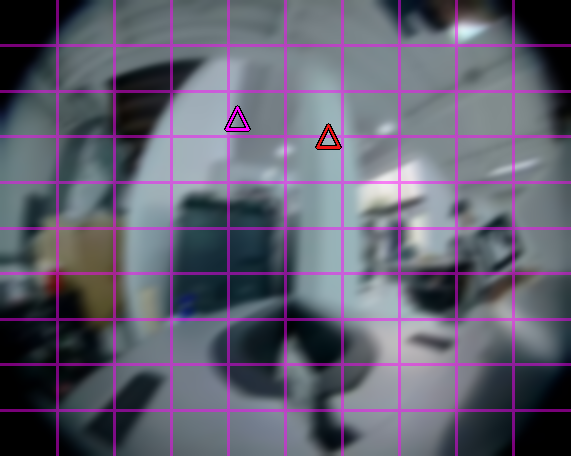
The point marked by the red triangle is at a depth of 512 millimetres.
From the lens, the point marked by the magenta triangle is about 3378 millimetres away.
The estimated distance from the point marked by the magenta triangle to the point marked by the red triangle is 4574 millimetres.
